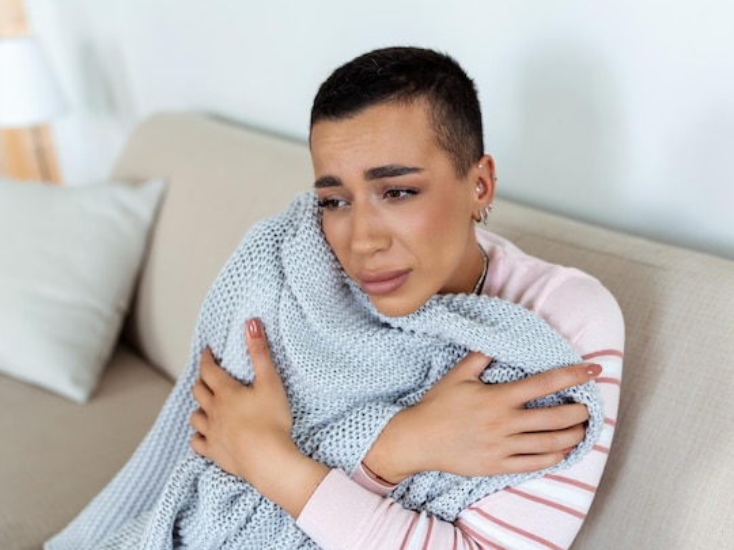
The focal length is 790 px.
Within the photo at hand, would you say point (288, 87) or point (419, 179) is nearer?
point (419, 179)

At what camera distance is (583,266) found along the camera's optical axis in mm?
1057

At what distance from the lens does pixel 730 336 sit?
2.95 ft

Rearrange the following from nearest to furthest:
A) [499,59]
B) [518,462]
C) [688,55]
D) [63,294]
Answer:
[518,462], [688,55], [499,59], [63,294]

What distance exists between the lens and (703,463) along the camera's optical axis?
0.87 meters

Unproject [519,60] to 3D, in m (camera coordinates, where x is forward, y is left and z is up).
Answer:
(1.26, -0.24, 0.34)

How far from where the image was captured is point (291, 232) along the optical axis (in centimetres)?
105

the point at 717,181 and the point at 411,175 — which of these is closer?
the point at 411,175

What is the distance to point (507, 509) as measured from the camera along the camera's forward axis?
84 centimetres

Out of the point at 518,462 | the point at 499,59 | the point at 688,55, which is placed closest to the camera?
the point at 518,462

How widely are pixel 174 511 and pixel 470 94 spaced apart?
642 mm

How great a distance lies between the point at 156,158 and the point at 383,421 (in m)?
1.20

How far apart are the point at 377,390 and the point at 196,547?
0.32 meters

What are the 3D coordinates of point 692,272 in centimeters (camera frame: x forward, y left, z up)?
(97, -40, 0)

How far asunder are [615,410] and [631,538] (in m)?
0.16

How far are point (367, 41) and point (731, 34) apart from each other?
0.71 metres

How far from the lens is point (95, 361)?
1.69m

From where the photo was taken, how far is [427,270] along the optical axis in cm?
88

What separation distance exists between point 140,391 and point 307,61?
2.61 ft

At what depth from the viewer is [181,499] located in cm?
102

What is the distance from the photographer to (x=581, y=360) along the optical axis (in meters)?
0.85

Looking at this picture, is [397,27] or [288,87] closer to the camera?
[397,27]

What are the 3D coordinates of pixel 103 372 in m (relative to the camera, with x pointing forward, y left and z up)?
(1.75, 0.59, -0.22)
